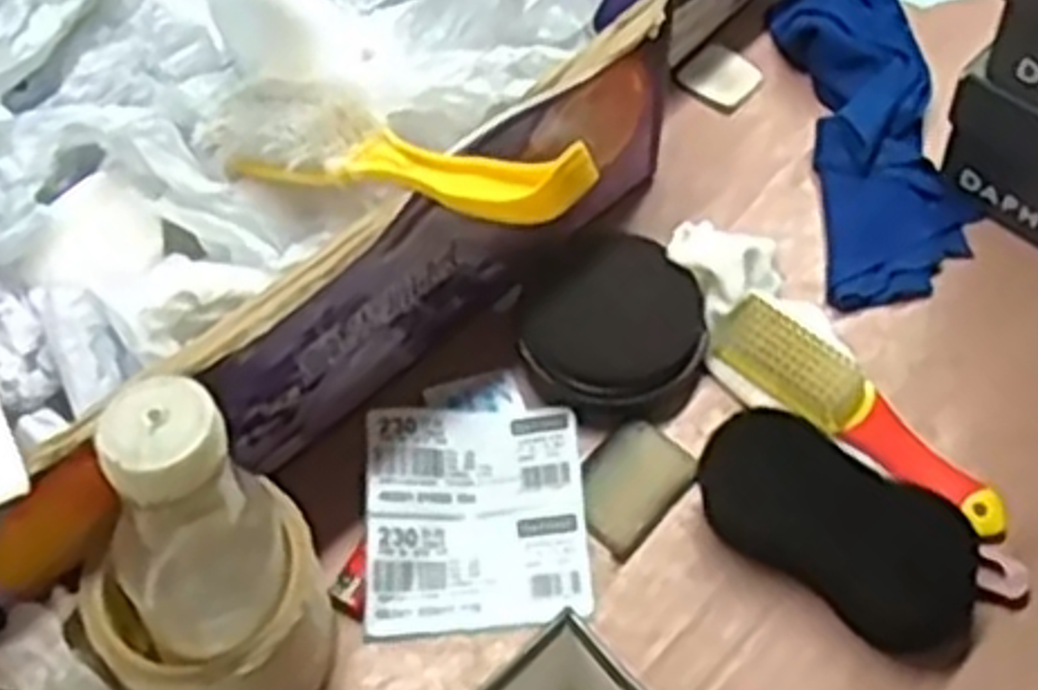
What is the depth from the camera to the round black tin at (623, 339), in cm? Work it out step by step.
Edges: (613, 230), (613, 424)
Actual size across the line of sight ≈ 9.6 cm
Size in pixels = 424 − 230 = 194 px
Focal length ≈ 1390 px
Depth = focal length × actual size / size in pixels = 1390 × 9.6 / 194 = 68.8 cm
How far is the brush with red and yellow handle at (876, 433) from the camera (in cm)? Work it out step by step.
Edges: (717, 316), (1009, 525)
Actual size across the line of sight ≈ 17.2 cm
Size in pixels = √((1009 − 717)² + (525 − 316)²) = 359 px
Depth = focal length × actual size / size in pixels = 1390 × 17.2 / 359 = 66.6 cm
